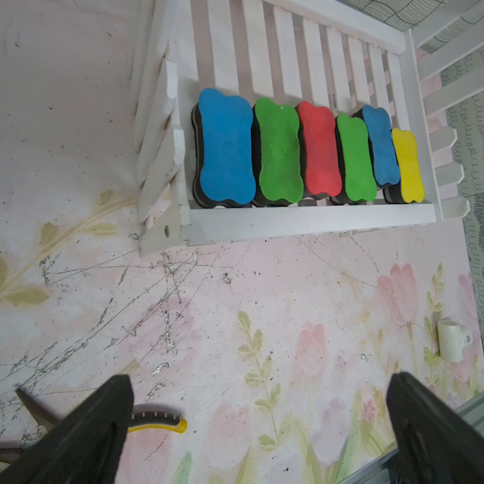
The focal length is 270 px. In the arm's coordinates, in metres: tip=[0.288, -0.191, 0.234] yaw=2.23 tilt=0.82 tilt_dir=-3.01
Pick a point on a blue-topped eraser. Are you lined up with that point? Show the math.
Blue-topped eraser: at (223, 185)
Spot straight below the gripper: (160, 330)
Error right in the image ≈ 0.006 m
Error up in the image ≈ 0.095 m
Image right, in the arm's axes = (cos(yaw), sin(yaw)) = (cos(2.23), sin(2.23)) = (-0.612, 0.790)
Image up, in the arm's axes = (-sin(yaw), cos(yaw)) = (-0.790, -0.612)
Move = error right × image right + error up × image up = 0.006 × (-0.612, 0.790) + 0.095 × (-0.790, -0.612) = (-0.079, -0.053) m
Target = tip + move = (0.288, -0.191) + (-0.079, -0.053) = (0.209, -0.244) m
Length of the move = √((-0.079)² + (-0.053)²) = 0.095 m
Lined up (within 0.02 m)? 0.095 ≥ 0.02, so no
